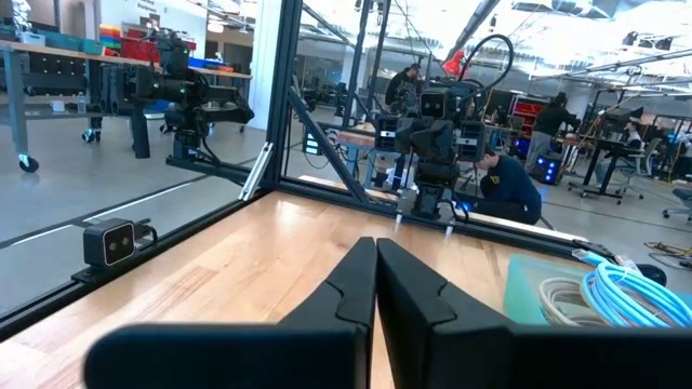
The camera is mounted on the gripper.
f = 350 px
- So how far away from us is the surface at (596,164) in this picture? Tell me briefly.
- Looks like 17.0 feet.
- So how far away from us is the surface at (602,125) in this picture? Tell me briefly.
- Looks like 15.8 feet.
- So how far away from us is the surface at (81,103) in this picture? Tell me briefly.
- Looks like 12.1 feet.
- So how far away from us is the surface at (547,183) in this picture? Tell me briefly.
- Looks like 17.3 feet.
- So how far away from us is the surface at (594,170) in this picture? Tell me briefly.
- Looks like 17.3 feet.
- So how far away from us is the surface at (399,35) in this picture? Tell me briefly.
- Looks like 13.8 feet.
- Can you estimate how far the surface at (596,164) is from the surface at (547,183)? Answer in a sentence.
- They're about 2.4 feet apart.
